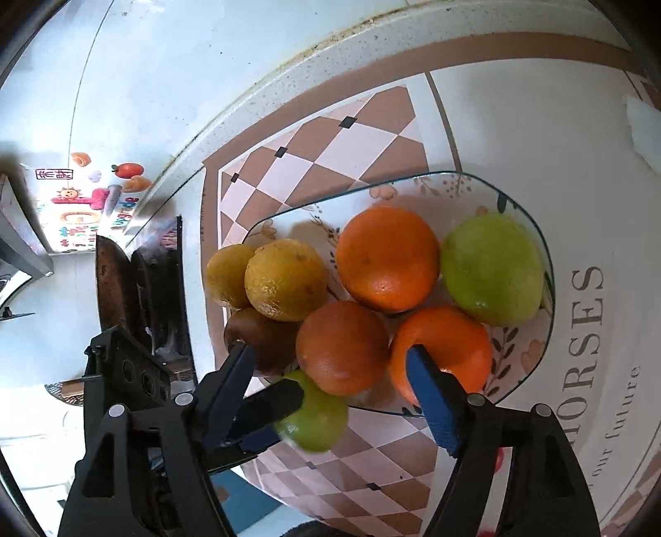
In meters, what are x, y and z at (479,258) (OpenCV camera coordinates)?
(0.069, -0.010, 0.101)

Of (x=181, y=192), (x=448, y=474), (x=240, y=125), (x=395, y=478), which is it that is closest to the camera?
(x=448, y=474)

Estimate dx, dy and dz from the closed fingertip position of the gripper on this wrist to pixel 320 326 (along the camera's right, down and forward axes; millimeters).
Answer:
(-5, -11, 11)

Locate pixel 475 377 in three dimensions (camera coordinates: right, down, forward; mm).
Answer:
(75, 50, 109)

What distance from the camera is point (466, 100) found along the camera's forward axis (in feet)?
0.451

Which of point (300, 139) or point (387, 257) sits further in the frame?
point (300, 139)

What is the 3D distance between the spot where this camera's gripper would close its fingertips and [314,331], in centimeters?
1.7

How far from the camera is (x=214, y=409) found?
7.2cm

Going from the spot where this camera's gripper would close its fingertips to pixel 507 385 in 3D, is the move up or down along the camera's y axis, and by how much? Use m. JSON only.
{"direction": "down", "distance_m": 0.027}

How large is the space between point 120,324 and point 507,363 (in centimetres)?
47.9

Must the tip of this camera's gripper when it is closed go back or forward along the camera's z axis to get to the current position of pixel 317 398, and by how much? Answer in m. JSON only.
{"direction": "forward", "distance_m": 0.023}

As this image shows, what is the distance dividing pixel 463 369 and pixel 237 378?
105 millimetres

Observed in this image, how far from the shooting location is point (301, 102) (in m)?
0.223

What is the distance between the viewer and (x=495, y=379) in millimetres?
126

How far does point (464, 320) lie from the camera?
0.378 ft

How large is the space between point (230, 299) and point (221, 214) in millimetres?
161

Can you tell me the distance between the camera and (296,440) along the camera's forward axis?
0.491 ft

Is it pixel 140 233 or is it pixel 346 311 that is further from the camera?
pixel 140 233

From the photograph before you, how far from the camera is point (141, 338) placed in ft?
1.158

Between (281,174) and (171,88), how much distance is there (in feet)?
0.544

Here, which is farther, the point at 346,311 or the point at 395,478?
the point at 395,478

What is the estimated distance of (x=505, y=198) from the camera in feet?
0.369

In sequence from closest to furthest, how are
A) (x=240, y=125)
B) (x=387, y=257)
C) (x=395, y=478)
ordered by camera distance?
(x=387, y=257) → (x=395, y=478) → (x=240, y=125)

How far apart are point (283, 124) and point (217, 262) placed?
16.9 cm

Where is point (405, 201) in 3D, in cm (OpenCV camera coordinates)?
(5.1, -5.2, 15.7)

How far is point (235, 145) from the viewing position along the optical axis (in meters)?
0.290

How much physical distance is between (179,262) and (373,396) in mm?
385
